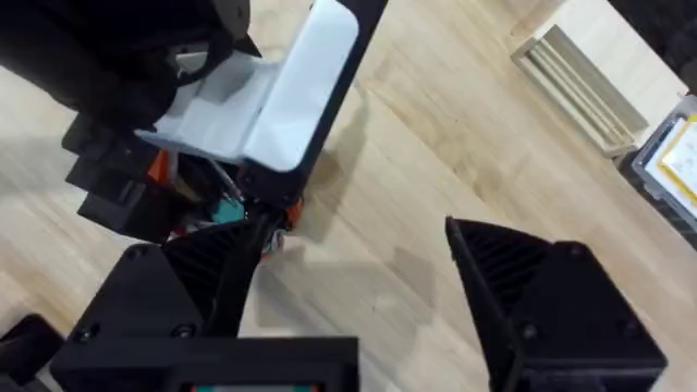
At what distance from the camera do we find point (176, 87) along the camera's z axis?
20.7cm

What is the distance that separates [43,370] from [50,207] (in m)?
0.158

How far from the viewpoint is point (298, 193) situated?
17.5 centimetres

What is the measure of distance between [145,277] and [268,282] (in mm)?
311

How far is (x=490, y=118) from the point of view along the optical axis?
495 millimetres

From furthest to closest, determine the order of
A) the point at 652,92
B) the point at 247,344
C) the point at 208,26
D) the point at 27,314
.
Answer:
the point at 652,92 > the point at 27,314 > the point at 208,26 > the point at 247,344

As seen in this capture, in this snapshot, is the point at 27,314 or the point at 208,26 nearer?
the point at 208,26

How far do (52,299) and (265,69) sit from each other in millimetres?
363

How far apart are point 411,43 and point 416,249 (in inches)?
9.93

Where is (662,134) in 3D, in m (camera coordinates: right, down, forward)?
(0.383, -0.069, 0.493)

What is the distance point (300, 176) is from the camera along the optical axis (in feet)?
0.566

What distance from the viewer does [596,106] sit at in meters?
0.493

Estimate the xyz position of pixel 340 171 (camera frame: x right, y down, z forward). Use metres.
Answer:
(-0.015, -0.021, 0.456)

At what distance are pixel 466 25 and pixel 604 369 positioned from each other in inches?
19.17

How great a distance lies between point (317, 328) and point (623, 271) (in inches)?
15.21

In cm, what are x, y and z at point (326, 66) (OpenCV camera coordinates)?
(-1.2, -5.3, 17.2)

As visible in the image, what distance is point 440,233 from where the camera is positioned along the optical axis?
0.467 meters

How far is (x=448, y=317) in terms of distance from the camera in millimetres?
456

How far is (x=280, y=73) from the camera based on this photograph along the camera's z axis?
17.0cm

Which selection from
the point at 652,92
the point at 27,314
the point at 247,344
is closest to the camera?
the point at 247,344

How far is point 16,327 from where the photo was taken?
1.231 feet

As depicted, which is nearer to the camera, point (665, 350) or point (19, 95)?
point (19, 95)

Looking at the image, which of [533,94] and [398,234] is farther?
[533,94]
